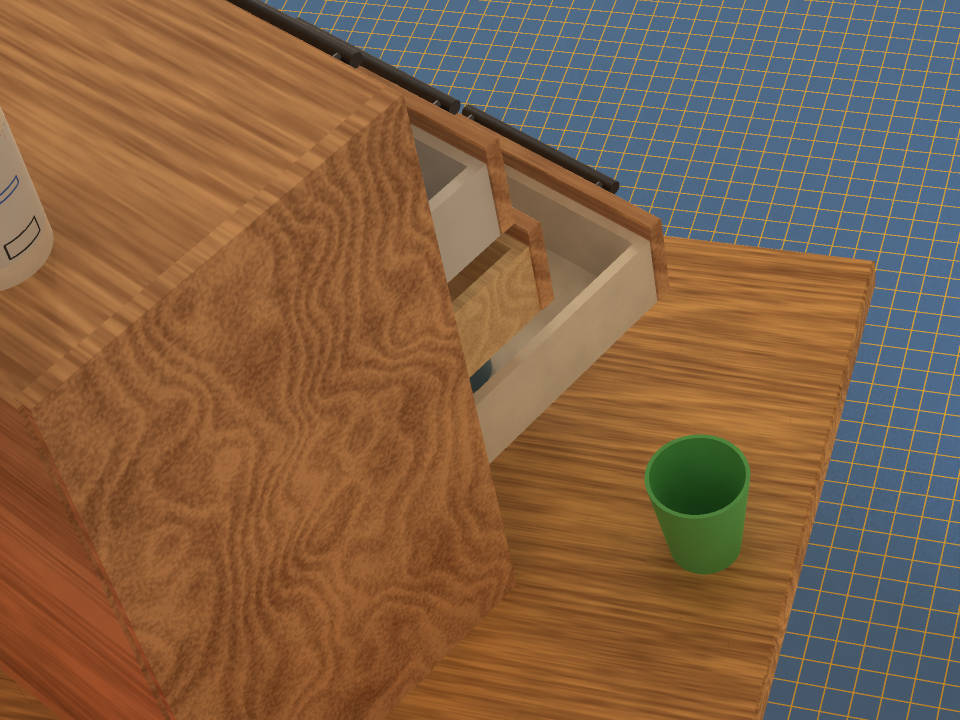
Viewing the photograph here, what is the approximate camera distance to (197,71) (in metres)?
1.25

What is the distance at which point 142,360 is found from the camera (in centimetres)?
114.8

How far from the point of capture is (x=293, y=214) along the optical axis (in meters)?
1.19

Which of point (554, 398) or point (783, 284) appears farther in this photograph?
point (783, 284)

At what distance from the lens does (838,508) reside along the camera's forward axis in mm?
2452

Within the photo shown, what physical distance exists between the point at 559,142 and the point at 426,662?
1.47 m

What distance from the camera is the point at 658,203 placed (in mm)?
2796

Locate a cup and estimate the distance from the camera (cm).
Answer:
(698,490), 155.4 cm

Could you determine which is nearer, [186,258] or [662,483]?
[186,258]

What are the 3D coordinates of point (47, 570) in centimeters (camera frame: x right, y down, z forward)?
(-24.9, 12.1, 128.2)

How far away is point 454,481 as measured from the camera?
143.5cm

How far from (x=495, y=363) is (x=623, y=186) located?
1299mm

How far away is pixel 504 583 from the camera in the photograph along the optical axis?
1547 mm

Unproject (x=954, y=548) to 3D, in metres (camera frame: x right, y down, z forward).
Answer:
(0.510, 0.203, 2.396)

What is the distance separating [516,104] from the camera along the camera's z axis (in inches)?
116.24

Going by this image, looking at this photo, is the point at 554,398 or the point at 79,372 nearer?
the point at 79,372

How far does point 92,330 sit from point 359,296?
0.615 feet

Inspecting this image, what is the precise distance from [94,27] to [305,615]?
0.38m
